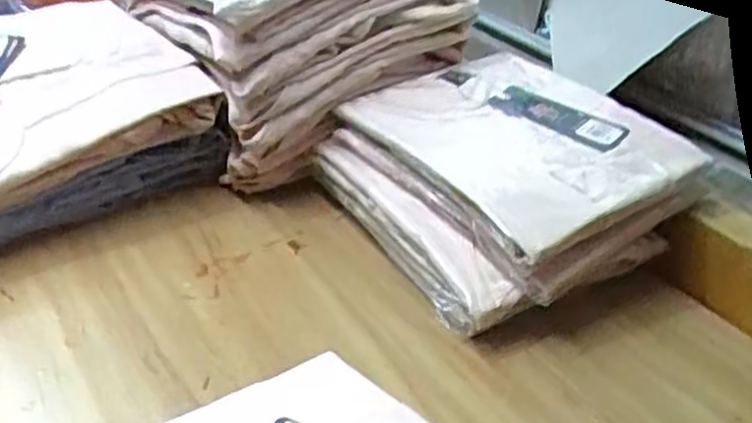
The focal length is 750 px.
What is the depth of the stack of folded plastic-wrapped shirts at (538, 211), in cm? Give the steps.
Edge pixels: (390, 258), (686, 138)
True size: about 28.2 cm
Size in the image = sqrt((686 - 390)^2 + (258 - 138)^2) = 319 px
Depth = focal length * true size / size in the image = 750 * 28.2 / 319 = 66.3 cm
